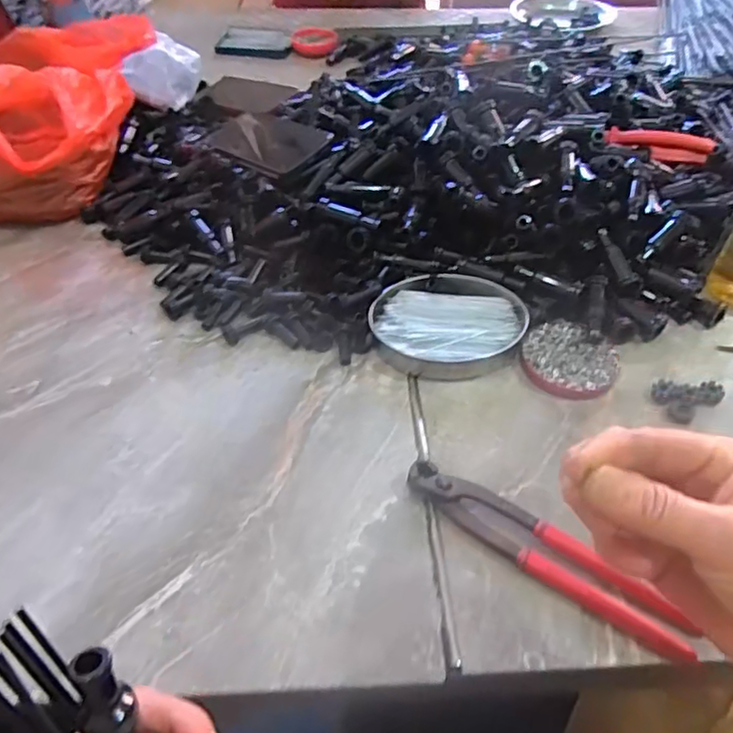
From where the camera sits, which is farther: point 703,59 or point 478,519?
point 703,59

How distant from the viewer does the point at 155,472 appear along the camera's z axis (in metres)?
0.437

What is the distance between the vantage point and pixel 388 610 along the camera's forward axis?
0.374 m

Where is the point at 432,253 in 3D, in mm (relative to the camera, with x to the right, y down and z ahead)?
(66, -113, 596)

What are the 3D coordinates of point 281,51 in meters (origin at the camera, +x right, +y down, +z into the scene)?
(-0.140, -0.515, 0.975)

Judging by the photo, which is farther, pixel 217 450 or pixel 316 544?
pixel 217 450

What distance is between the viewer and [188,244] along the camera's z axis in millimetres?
599

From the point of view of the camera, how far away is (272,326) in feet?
1.757

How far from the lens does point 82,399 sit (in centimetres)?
48.5

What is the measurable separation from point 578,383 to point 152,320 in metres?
0.381

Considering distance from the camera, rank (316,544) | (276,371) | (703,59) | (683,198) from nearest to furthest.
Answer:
(316,544) → (276,371) → (683,198) → (703,59)

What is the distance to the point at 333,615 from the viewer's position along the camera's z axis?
0.371 m

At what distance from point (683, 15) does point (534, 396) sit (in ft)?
3.151

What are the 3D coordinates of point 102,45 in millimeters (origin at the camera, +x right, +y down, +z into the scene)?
(-317, -385, 715)

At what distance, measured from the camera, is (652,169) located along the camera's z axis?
1.974ft

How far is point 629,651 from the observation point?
0.355 metres

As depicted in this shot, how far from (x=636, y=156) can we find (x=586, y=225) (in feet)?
0.342

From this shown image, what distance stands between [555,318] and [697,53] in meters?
0.696

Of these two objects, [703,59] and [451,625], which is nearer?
[451,625]

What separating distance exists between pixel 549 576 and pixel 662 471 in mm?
149

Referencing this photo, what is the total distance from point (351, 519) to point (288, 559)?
0.051 m

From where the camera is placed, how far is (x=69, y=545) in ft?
1.289

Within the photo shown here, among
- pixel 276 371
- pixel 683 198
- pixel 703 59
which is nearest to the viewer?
pixel 276 371
